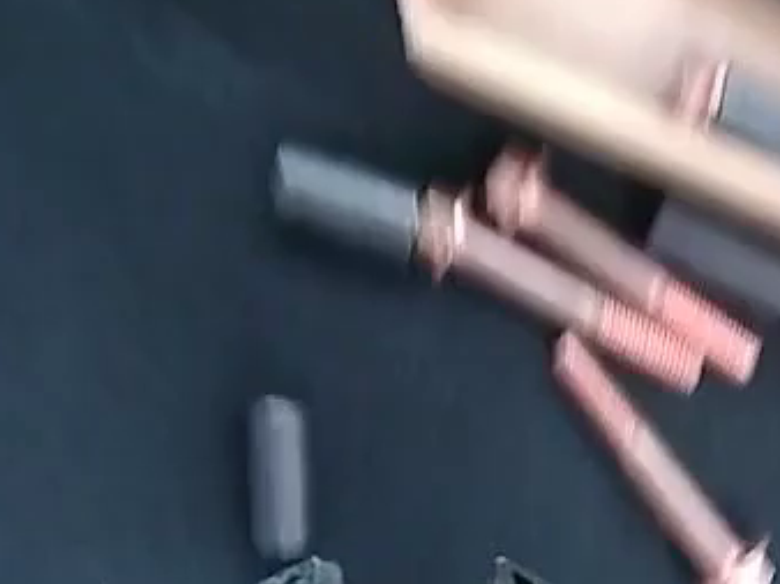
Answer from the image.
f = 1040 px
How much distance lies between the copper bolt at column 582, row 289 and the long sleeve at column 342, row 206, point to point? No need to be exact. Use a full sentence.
The distance from the copper bolt at column 582, row 289 to the long sleeve at column 342, row 206 is 6 cm.
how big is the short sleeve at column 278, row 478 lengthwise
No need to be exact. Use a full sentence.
From one end to the other, the short sleeve at column 278, row 478 is roughly 4 cm.
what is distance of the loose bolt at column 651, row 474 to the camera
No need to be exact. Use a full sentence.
The photo places the loose bolt at column 651, row 474 at a depth of 25 cm.
